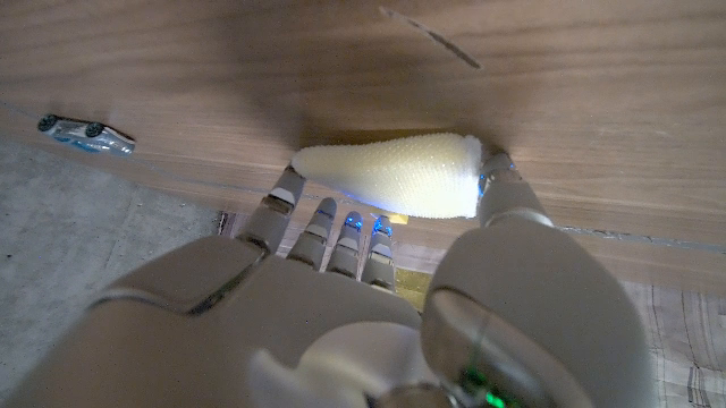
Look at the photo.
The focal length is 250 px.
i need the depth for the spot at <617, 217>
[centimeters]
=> About 17.4 cm.
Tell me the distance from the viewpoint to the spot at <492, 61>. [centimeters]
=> About 8.0 cm.
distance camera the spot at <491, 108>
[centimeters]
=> About 9.9 cm.
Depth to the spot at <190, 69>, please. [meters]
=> About 0.115 m.
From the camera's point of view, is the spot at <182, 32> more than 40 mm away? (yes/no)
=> Yes.
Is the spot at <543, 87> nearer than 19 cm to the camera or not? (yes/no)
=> Yes.
